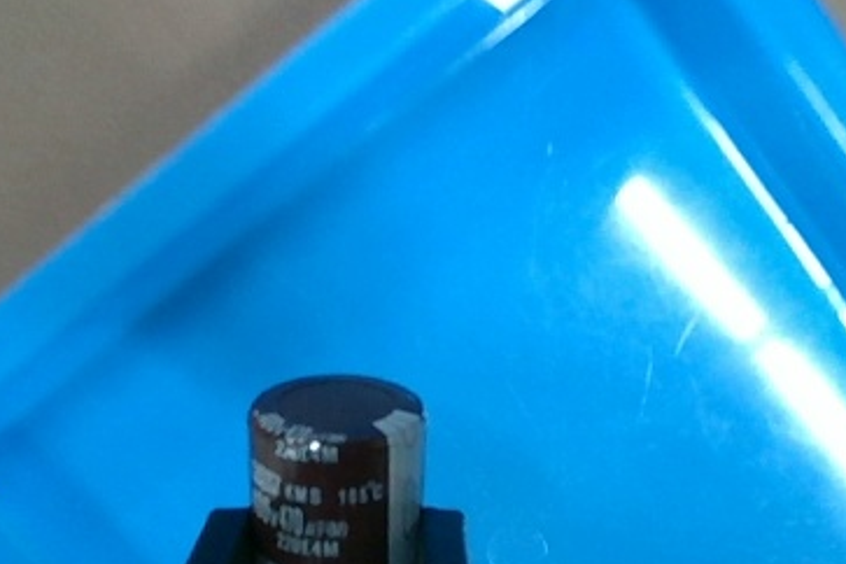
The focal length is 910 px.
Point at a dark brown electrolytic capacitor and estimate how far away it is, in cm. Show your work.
Position in the image: (329, 523)
Edges: (255, 534), (420, 534)
Apparent size = 420 - 255 = 165 px
True size ≈ 2.7 cm
Distance from the camera = focal length * true size / apparent size = 910 * 2.7 / 165 = 14.9 cm
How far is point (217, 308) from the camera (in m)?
0.230
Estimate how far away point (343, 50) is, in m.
0.186
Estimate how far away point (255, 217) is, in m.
0.223
